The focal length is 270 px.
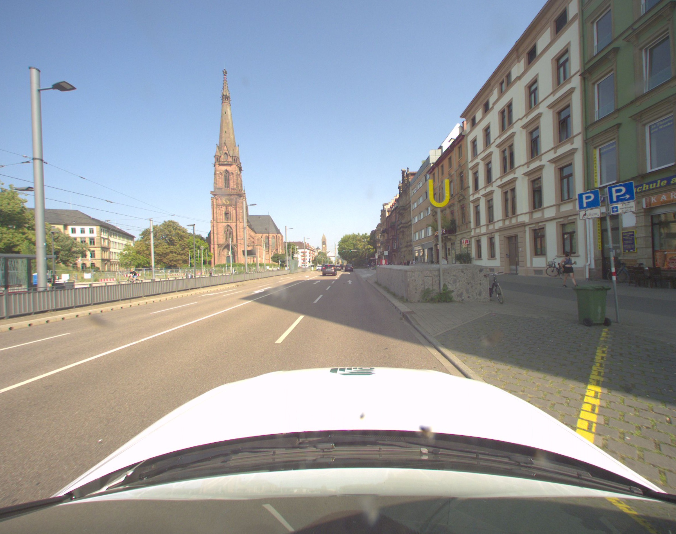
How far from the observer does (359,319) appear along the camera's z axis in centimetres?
766

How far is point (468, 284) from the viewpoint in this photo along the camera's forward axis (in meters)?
9.96

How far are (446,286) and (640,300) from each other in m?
5.89

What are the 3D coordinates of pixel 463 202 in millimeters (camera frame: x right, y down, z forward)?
(14236, -7266, 30273)

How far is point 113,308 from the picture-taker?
12.6 meters

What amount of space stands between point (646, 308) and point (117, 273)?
135 feet

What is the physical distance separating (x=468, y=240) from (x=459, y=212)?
4267mm

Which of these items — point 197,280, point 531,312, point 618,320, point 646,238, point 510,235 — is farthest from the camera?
point 510,235

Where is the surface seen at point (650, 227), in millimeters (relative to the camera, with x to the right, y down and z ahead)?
(14021, -1741, 11677)

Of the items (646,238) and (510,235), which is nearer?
(646,238)

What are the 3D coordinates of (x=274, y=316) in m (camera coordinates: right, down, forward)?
(-1.98, 1.51, 8.65)

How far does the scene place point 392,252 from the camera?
239ft

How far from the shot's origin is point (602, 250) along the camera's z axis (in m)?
14.0

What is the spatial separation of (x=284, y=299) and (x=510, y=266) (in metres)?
19.5

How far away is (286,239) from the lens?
50.4 metres

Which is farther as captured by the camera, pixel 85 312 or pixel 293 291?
pixel 293 291

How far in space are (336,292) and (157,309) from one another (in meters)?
8.19

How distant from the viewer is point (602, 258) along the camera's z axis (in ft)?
45.9

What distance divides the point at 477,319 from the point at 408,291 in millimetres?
3265

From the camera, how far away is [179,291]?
18781mm

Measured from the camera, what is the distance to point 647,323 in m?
6.00

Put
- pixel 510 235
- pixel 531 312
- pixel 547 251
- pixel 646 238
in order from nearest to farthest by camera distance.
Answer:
pixel 531 312, pixel 646 238, pixel 547 251, pixel 510 235

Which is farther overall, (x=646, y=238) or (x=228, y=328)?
(x=646, y=238)
